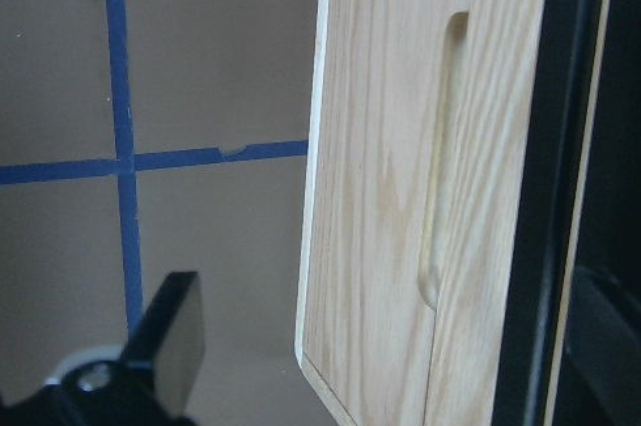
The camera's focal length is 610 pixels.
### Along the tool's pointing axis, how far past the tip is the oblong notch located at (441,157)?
About 98 millimetres, forward only.

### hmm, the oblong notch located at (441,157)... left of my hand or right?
Right, that's it.

